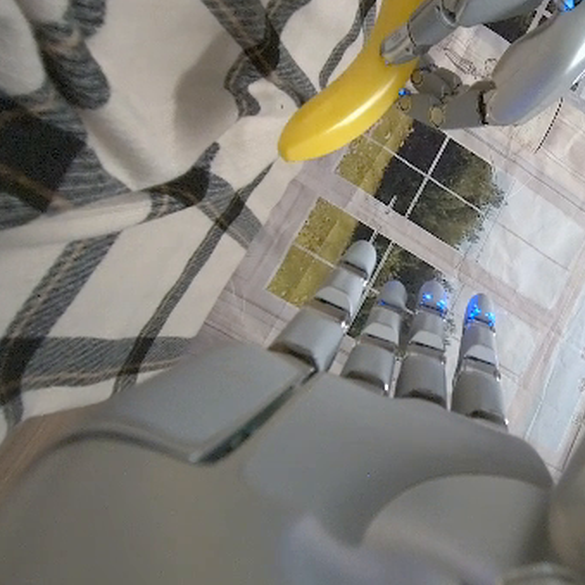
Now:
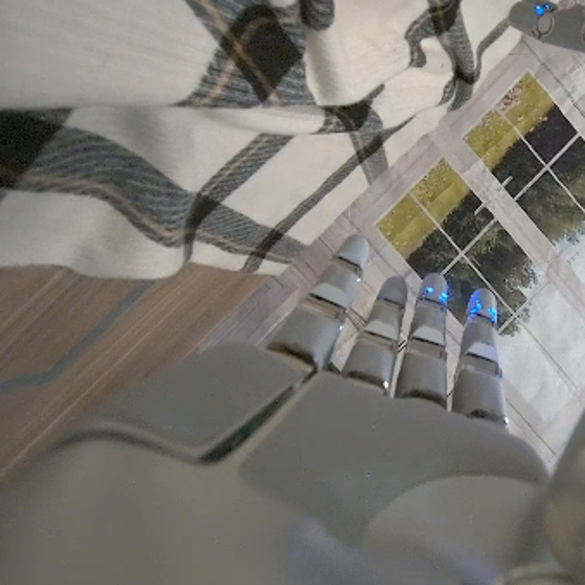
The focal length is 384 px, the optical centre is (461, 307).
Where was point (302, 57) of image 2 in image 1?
[87, 144]
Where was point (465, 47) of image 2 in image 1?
[302, 81]
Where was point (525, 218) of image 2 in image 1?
[421, 232]
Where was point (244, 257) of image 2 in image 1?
[109, 382]
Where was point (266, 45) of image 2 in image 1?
[24, 144]
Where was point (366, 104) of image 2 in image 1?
[202, 170]
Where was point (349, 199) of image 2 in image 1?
[227, 271]
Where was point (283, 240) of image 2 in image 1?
[158, 344]
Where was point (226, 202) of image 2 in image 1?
[55, 333]
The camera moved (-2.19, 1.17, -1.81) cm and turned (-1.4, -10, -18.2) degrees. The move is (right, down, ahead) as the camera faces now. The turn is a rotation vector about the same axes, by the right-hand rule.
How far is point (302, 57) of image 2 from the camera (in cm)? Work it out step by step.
In image 1: (87, 144)
Lens distortion: small, but non-square pixels can throw off triangulation
Estimated depth ≈ 24.0 cm
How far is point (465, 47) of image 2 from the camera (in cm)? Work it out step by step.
In image 1: (302, 81)
Lens distortion: small, but non-square pixels can throw off triangulation
Estimated depth ≈ 43.0 cm
